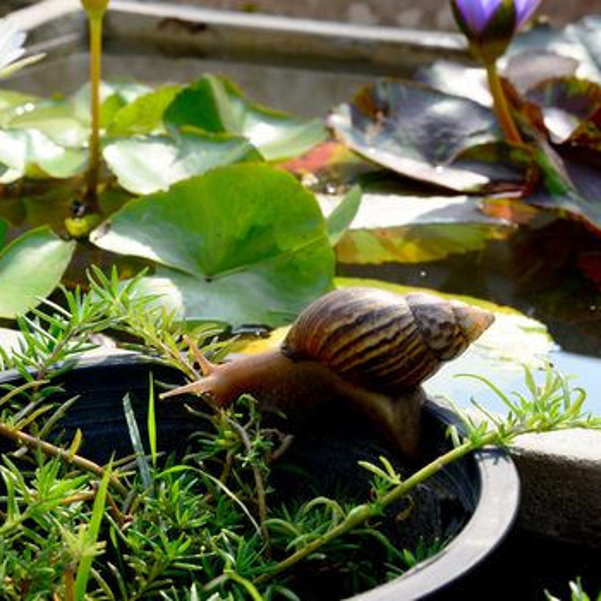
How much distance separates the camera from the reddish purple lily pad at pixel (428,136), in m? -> 1.717 m.
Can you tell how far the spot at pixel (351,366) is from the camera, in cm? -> 114.1 cm.
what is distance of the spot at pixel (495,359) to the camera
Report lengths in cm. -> 141.0 cm.
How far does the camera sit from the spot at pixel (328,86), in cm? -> 199.9 cm.
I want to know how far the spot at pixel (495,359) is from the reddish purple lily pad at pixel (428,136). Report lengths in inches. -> 14.0 in.
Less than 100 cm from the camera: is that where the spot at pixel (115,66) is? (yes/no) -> No.
